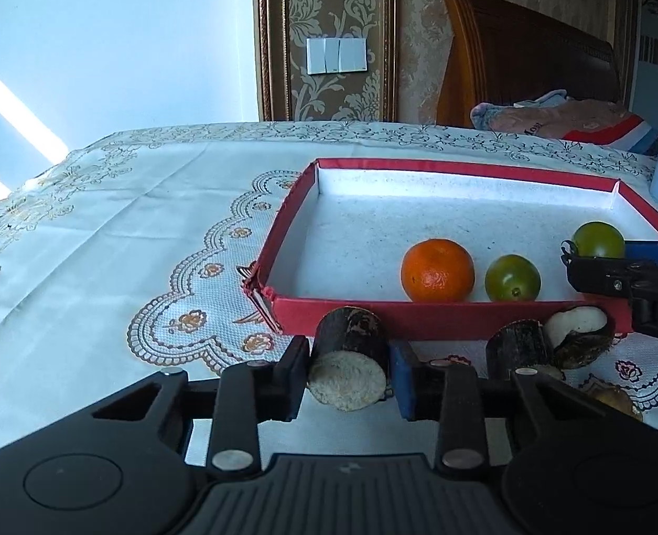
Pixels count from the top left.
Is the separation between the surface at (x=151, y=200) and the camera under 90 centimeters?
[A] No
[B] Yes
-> [B] Yes
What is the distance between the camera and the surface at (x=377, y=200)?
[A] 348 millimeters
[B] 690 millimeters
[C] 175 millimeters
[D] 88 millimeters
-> [A] 348 millimeters
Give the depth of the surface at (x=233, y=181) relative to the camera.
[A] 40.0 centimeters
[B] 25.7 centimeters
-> [A] 40.0 centimeters
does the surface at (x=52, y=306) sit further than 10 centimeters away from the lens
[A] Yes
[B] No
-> [A] Yes
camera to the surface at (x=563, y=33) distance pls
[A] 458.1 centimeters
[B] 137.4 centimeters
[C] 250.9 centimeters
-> [B] 137.4 centimeters
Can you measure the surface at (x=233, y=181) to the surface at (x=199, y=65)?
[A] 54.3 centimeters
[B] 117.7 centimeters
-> [A] 54.3 centimeters
